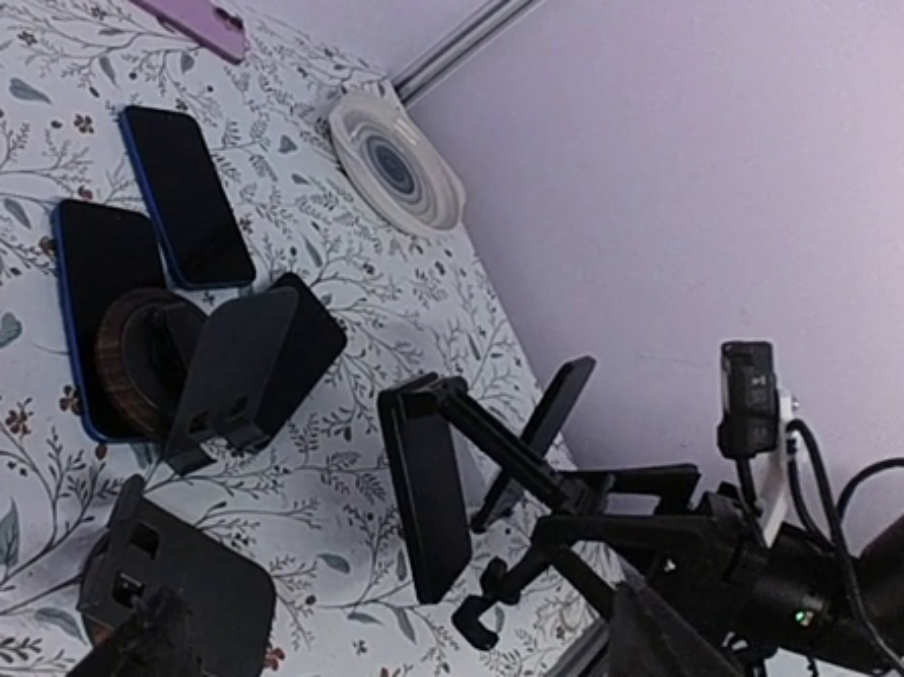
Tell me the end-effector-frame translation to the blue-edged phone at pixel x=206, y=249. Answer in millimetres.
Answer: left by 131 millimetres; down by 91 millimetres; forward by 351 millimetres
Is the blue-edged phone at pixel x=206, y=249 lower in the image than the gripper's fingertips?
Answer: no
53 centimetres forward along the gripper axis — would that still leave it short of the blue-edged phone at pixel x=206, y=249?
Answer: no
